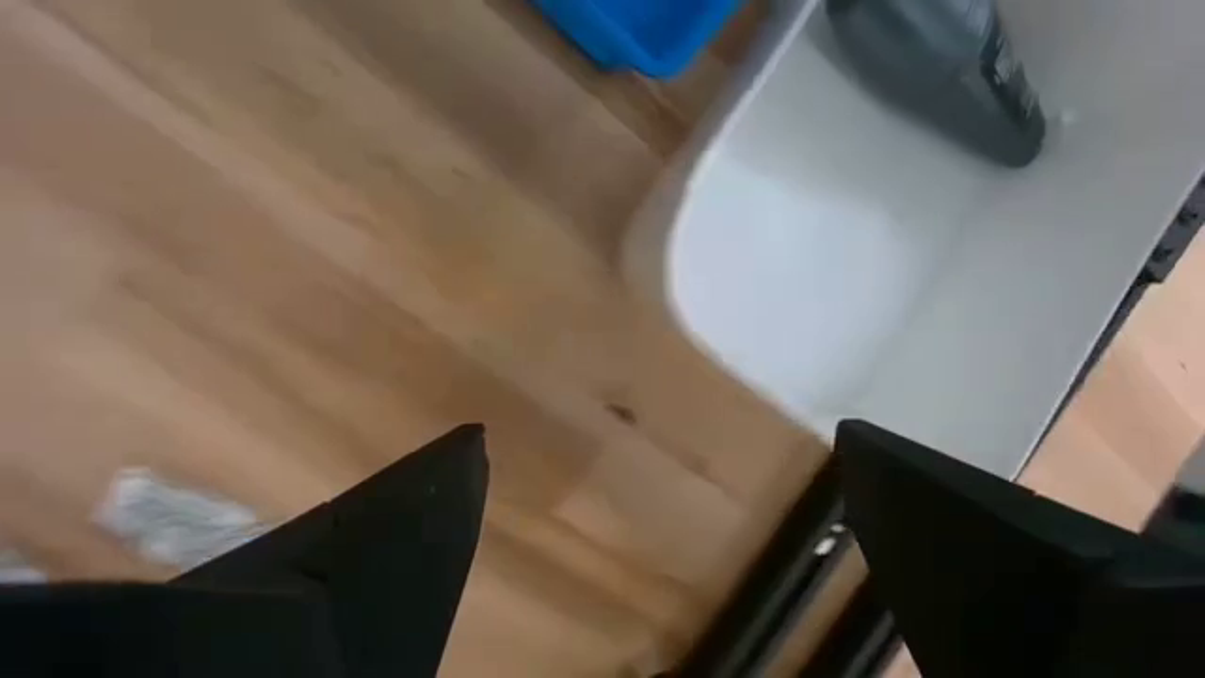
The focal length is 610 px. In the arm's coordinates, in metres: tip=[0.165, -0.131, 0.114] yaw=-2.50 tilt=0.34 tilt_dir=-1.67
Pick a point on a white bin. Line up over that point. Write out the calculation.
White bin: at (885, 264)
Going straight down, the gripper lands at: (566, 352)
Error right in the image ≈ 0.138 m
Error up in the image ≈ 0.034 m
Image right, in the arm's axes = (cos(yaw), sin(yaw)) = (cos(-2.50), sin(-2.50)) = (-0.801, -0.598)
Image up, in the arm's axes = (-sin(yaw), cos(yaw)) = (0.598, -0.801)
Move = error right * image right + error up * image up = 0.138 * (-0.801, -0.598) + 0.034 * (0.598, -0.801) = (-0.090, -0.110) m
New position = tip + move = (0.165, -0.131) + (-0.090, -0.110) = (0.075, -0.241) m
Distance to move = sqrt((-0.090)^2 + (-0.110)^2) = 0.142 m
Already lined up (within 0.02 m)? 0.142 >= 0.02, so no
